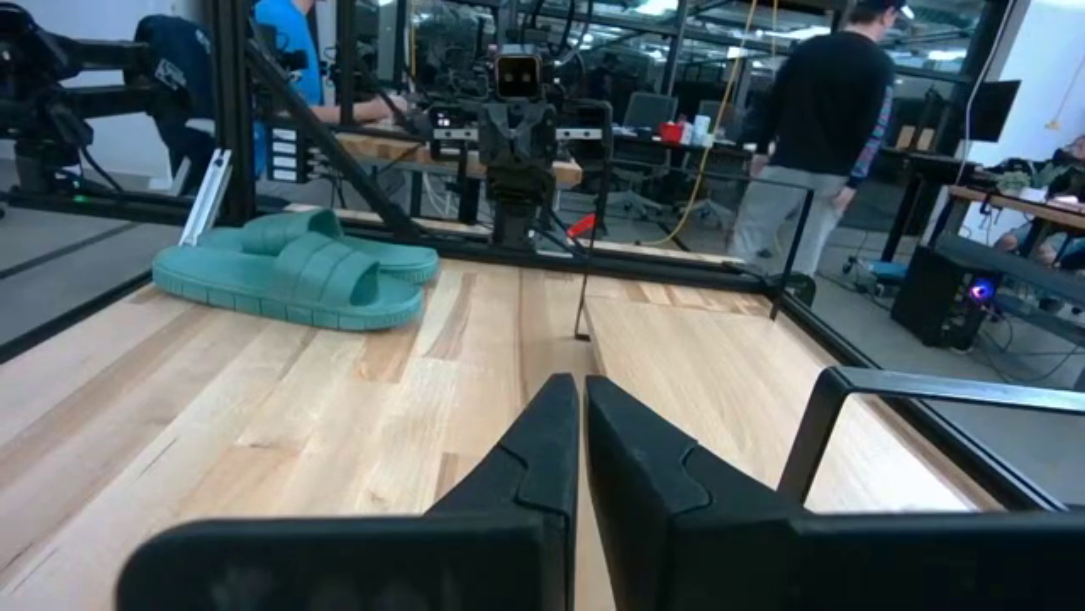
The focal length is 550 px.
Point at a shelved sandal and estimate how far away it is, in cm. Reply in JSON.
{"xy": [317, 285], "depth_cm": 49.5}
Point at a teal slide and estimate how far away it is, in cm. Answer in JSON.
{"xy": [261, 238], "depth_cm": 59.6}
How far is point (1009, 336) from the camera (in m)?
3.222
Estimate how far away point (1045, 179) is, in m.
3.129
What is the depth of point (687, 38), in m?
4.084
